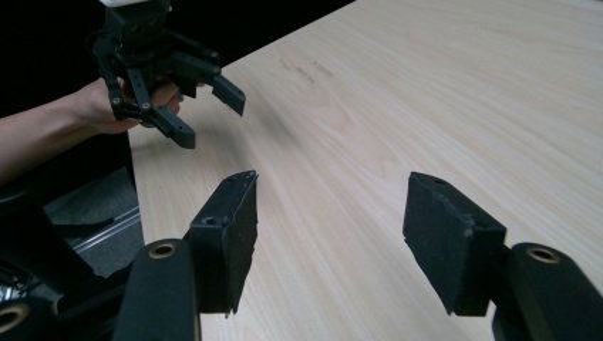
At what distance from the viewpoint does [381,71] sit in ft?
1.299

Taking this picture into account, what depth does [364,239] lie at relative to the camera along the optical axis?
0.847 ft

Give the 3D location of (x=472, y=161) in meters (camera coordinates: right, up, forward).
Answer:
(0.156, 0.009, 0.277)

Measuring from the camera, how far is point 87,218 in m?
1.388

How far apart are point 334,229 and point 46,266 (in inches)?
19.36

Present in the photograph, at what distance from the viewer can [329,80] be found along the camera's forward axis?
0.415 m

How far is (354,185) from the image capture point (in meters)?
0.296

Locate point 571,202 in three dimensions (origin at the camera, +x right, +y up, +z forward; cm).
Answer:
(20.5, -2.3, 23.2)

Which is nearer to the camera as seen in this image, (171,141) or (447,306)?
(447,306)

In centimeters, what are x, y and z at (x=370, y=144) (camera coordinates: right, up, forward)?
(7.3, 2.9, 32.3)

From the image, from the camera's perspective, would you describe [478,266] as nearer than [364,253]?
Yes

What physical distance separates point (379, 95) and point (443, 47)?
0.117 meters

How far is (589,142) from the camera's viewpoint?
0.847ft

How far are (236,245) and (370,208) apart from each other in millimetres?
214

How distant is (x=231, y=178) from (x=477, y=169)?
0.818 ft

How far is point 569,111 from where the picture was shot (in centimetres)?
28.3

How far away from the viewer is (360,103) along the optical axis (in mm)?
369

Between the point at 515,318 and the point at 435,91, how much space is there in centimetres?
32.7

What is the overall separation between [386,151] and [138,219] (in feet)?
4.216

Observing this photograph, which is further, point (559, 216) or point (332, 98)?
point (332, 98)

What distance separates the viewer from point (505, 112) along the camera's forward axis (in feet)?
0.989

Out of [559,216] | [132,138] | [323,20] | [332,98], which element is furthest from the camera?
[323,20]

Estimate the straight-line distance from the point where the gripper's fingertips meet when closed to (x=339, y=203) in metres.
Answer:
0.179

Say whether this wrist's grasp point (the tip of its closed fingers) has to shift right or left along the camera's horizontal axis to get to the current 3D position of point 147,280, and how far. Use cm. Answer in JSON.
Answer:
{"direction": "left", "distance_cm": 3.8}

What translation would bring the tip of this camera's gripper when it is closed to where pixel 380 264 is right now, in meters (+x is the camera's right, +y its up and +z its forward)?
(0.054, -0.065, 0.129)

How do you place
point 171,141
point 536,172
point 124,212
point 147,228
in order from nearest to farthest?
point 536,172 → point 147,228 → point 171,141 → point 124,212

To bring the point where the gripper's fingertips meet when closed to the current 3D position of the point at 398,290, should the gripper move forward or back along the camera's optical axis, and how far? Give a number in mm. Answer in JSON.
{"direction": "forward", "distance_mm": 113}
